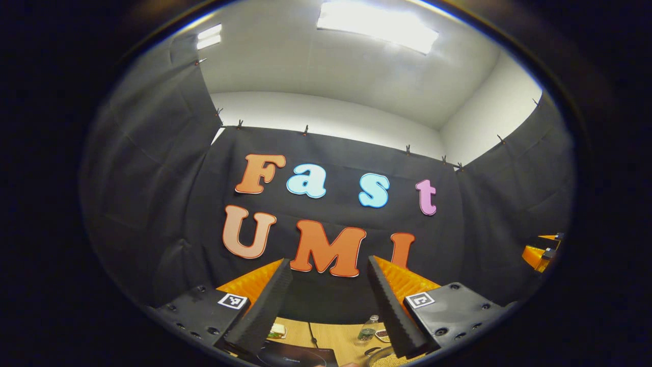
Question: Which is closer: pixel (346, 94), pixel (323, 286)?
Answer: Pixel (323, 286).

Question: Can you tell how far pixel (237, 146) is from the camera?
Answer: I'd estimate 96.1 cm.

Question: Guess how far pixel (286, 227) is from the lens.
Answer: 71.3 cm from the camera.

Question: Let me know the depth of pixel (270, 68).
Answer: That's 181.4 cm.

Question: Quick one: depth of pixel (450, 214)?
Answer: I'd say 74.8 cm.

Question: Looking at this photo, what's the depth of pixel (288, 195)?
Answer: I'd estimate 79.9 cm.

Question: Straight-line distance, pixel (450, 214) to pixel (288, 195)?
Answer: Around 94.8 cm.

